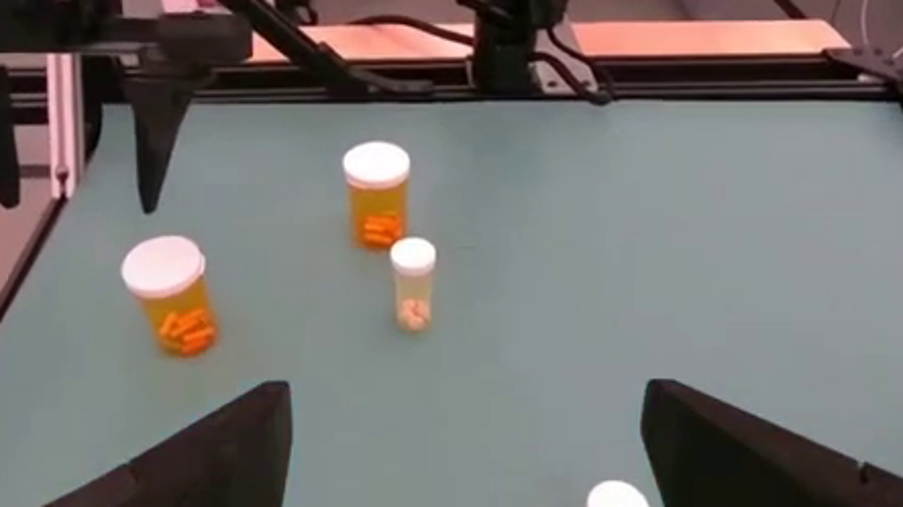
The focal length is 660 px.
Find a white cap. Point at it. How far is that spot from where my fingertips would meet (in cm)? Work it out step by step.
Where the fingertips would meet: pixel (466, 404), depth ≈ 10.9 cm
White cap: pixel (166, 259), depth ≈ 38.2 cm
Ahead = object depth - fingertip depth = 38.2 - 10.9 = 27.3 cm
Right of the fingertips ≈ -14.8 cm
Down from the fingertips ≈ -3.7 cm
Total distance = sqrt(ahead^2 + right^2 + down^2) = sqrt(27.3^2 + (-14.8)^2 + (-3.7)^2) = 31.3 cm
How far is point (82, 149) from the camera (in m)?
0.544
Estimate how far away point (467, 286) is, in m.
0.450
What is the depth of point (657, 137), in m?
0.561
